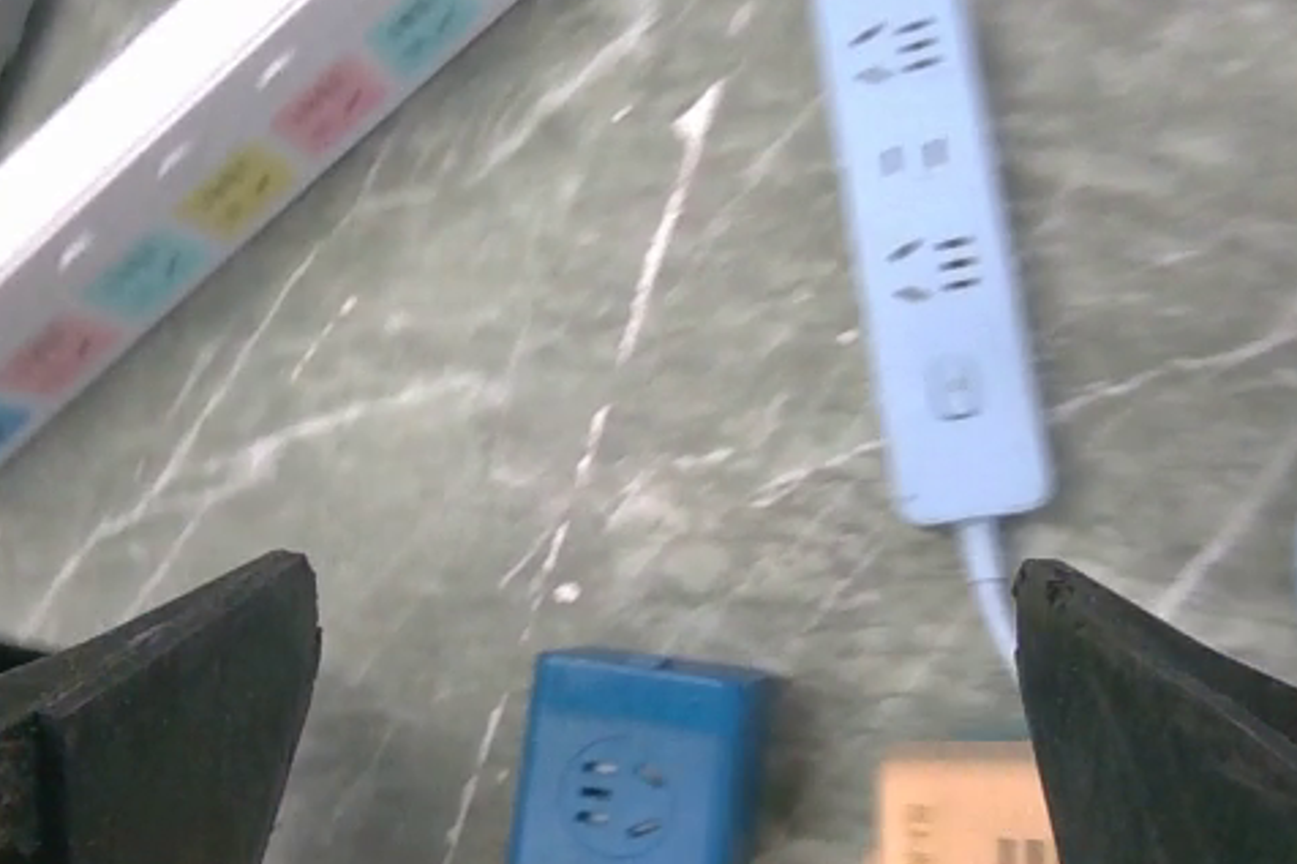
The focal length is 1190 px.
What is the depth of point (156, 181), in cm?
36.1
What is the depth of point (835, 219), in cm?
38.4
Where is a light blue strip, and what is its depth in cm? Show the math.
Position in the image: (925, 233)
Edges: (864, 333), (1019, 304)
Size in pixels = √((1019 − 864)² + (333 − 304)²) = 158 px
True size ≈ 4.5 cm
Depth = focal length × true size ÷ size in pixels = 1190 × 4.5 ÷ 158 = 33.9 cm
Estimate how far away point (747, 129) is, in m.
0.39
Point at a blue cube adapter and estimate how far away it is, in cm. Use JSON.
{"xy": [641, 778], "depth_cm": 30.9}
